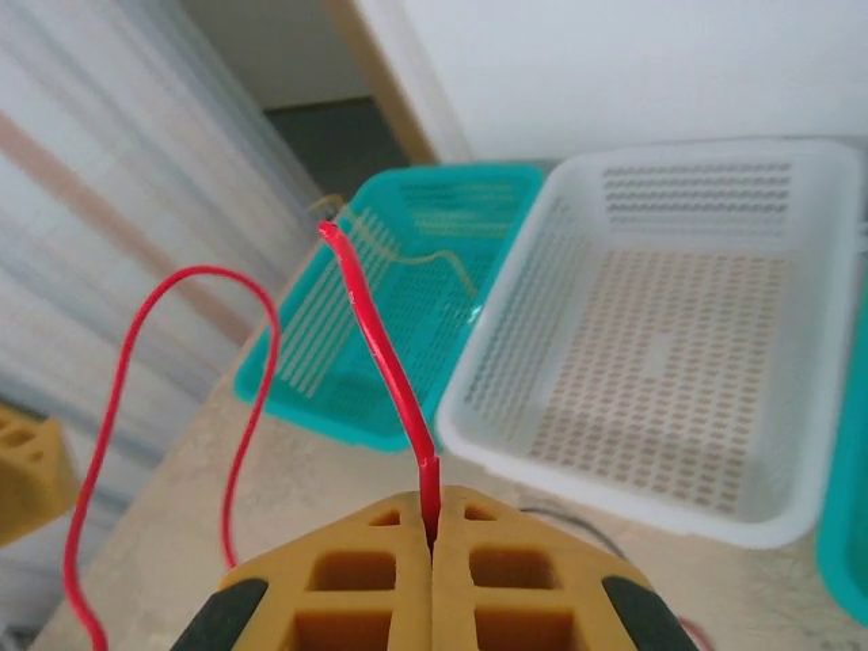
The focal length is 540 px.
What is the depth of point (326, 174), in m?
2.695
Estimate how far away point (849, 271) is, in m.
0.367
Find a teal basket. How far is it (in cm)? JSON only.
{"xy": [465, 210], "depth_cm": 68.1}
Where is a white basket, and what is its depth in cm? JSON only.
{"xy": [646, 376], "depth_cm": 49.3}
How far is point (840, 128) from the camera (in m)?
0.491
